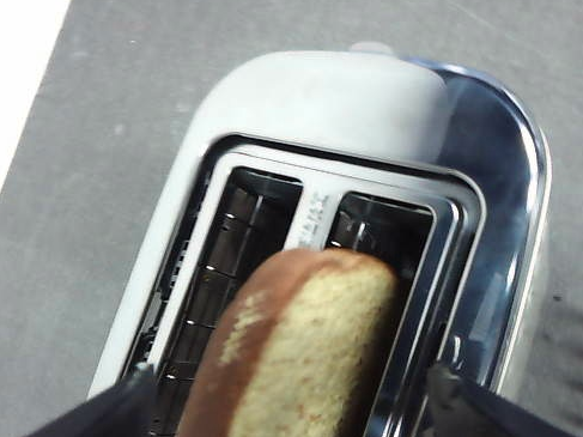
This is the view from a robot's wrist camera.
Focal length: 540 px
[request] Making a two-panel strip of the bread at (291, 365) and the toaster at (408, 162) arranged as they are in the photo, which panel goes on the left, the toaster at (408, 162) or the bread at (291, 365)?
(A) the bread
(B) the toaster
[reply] (A) the bread
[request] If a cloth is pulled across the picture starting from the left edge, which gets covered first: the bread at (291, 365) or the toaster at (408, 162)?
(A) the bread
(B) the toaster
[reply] (A) the bread
